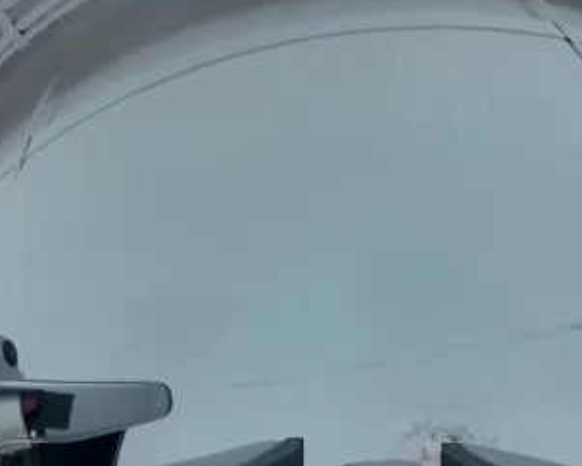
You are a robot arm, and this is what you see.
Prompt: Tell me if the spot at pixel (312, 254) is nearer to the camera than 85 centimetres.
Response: yes

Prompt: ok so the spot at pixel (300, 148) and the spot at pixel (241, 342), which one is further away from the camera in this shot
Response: the spot at pixel (300, 148)

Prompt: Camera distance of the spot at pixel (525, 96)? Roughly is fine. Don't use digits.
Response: sixty-eight centimetres

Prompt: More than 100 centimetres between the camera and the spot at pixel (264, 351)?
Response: no

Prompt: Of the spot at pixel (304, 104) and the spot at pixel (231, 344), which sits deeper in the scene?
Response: the spot at pixel (304, 104)

